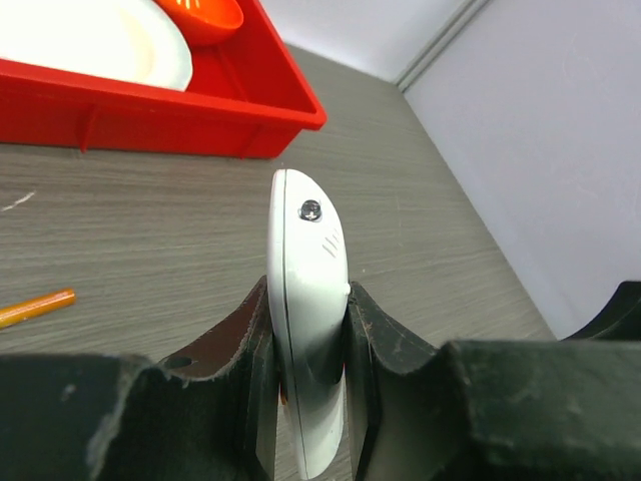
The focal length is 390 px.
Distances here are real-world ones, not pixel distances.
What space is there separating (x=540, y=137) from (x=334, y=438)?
2.232 feet

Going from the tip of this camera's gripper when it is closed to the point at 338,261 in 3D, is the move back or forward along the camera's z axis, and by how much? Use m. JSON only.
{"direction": "back", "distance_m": 0.052}

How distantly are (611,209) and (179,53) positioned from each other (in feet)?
2.09

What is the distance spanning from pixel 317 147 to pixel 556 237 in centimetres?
43.7

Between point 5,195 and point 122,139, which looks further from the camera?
point 122,139

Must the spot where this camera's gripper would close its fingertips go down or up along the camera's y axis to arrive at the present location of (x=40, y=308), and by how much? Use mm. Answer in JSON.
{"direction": "down", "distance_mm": 20}

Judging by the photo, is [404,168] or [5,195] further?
[404,168]

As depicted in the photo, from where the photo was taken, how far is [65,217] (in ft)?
0.89

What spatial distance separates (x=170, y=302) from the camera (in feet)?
0.93

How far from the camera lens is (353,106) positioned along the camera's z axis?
25.61 inches

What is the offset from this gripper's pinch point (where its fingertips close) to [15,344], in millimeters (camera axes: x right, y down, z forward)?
(-167, 38, 67)

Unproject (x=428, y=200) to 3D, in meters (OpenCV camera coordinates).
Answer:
(0.169, -0.066, 0.623)

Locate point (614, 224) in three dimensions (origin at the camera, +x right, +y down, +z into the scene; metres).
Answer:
(0.450, -0.027, 0.597)

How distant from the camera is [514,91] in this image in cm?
69.6

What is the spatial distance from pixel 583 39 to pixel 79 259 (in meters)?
0.76

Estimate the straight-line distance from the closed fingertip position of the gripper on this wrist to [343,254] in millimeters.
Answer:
51

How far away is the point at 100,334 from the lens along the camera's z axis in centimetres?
24.5

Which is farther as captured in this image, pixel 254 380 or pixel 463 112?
pixel 463 112

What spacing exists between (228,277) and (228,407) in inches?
10.57

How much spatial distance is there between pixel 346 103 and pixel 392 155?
4.47 inches

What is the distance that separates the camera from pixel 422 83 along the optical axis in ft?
2.72

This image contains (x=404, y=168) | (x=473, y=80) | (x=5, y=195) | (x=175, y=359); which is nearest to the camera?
(x=175, y=359)

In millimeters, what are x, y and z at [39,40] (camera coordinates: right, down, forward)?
(-226, -162, 311)

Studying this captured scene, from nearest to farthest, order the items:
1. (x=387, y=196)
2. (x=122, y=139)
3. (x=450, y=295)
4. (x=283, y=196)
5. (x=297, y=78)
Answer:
1. (x=283, y=196)
2. (x=122, y=139)
3. (x=297, y=78)
4. (x=450, y=295)
5. (x=387, y=196)

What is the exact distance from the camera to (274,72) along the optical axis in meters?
0.43

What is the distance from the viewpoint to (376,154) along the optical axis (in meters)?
0.60

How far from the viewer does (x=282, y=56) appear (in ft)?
1.40
